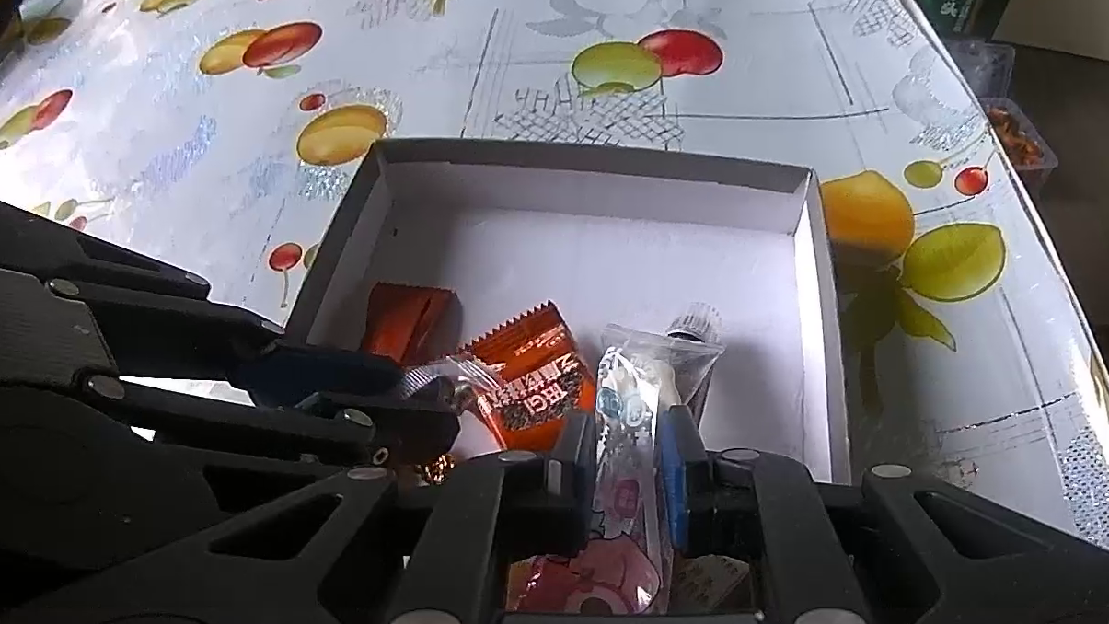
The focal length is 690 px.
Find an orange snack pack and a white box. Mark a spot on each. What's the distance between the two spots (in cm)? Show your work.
Orange snack pack: at (532, 353), depth ≈ 24.8 cm
White box: at (624, 237), depth ≈ 30.4 cm
Gap across the image ≈ 5.5 cm
Depth gap = 30.4 - 24.8 = 5.6 cm
Distance = √(gap across the image² + depth gap²) = √(5.5² + 5.6²) = 7.8 cm
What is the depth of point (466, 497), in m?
0.084
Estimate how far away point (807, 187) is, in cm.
28.7
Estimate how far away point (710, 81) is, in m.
0.388
